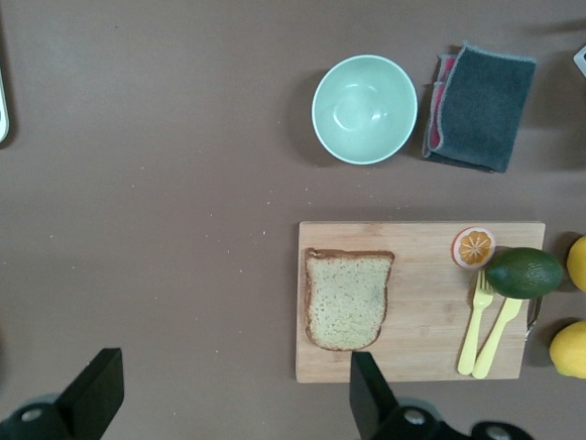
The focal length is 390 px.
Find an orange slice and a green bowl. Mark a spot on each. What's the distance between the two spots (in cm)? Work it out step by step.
Orange slice: at (475, 244), depth ≈ 51.2 cm
Green bowl: at (365, 101), depth ≈ 46.9 cm
Gap across the image ≈ 23.5 cm
Depth gap = 51.2 - 46.9 = 4.3 cm
Straight-line distance = sqrt(gap across the image^2 + depth gap^2) = sqrt(23.5^2 + 4.3^2) = 23.9 cm
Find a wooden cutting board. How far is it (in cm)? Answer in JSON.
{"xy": [417, 348], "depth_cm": 55.2}
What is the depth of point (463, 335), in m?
0.55
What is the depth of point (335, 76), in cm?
43.9
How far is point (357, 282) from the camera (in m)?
0.51
